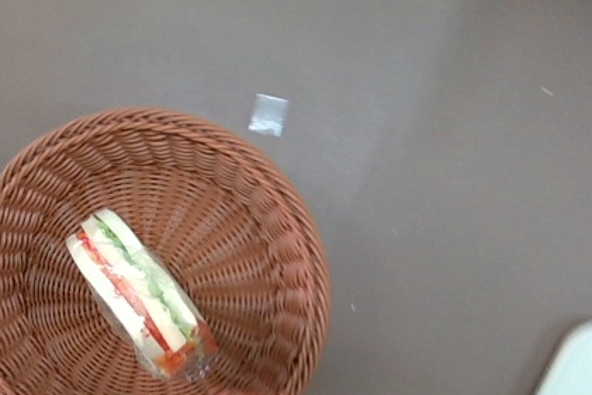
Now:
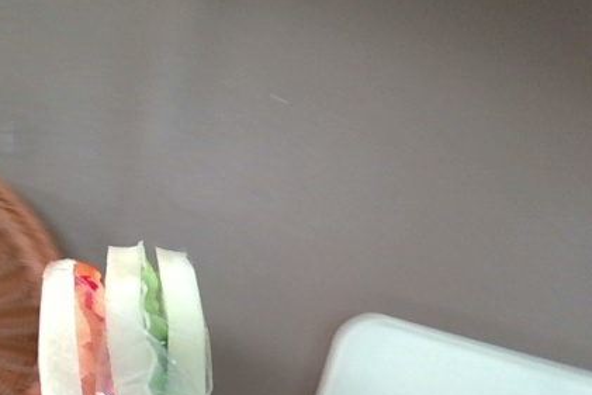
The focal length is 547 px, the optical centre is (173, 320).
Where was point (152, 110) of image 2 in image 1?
[410, 94]
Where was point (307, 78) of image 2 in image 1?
[583, 69]
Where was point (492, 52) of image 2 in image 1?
out of view
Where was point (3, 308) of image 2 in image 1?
[239, 283]
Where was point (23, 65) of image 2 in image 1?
[283, 39]
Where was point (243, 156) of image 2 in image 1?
[498, 149]
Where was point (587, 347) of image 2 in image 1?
out of view
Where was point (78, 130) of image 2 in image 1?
[330, 109]
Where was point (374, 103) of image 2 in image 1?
out of view
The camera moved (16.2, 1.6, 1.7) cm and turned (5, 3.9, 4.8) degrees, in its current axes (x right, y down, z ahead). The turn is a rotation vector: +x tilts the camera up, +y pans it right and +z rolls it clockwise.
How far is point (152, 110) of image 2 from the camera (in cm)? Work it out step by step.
In image 1: (410, 94)
Lens distortion: small
Corrected for the turn = (410, 94) rotated by (-5, -3.9, -4.8) degrees = (344, 137)
Shift in x = 344 − 152 = 192 px
Pixels from centre = 344 − 173 = 171 px
Depth = (focal length × move right − pixels from centre × move ahead) ÷ shift = (547 × 16.2 − 171 × 1.7) ÷ 192 = (8861.4 − 290.7) ÷ 192 = 8570.7 ÷ 192 = 44.6 cm
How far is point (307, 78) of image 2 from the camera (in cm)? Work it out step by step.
In image 1: (583, 69)
Lens distortion: small
Corrected for the turn = (583, 69) rotated by (-5, -3.9, -4.8) degrees = (496, 105)
Shift in x = 496 − 307 = 189 px
Pixels from centre = 496 − 173 = 323 px
Depth = (focal length × move right − pixels from centre × move ahead) ÷ shift = (547 × 16.2 − 323 × 1.7) ÷ 189 = (8861.4 − 549.1) ÷ 189 = 8312.3 ÷ 189 = 44.0 cm
